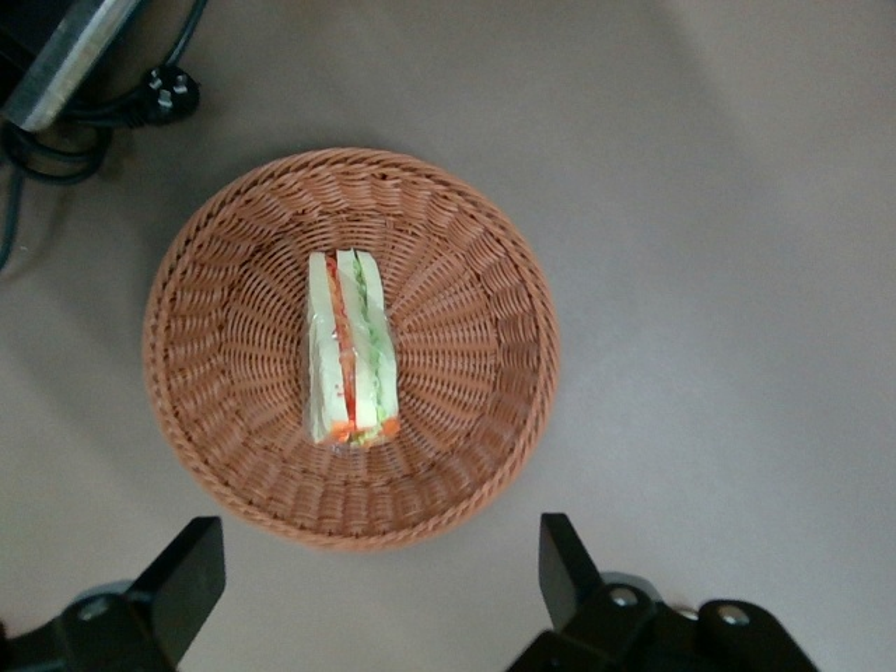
1. Give the 3D coordinates of the sandwich relative to the camera origin, in centimeters, with the axis convention x right, y down, z forward.
(-6.4, 0.5, 34.3)
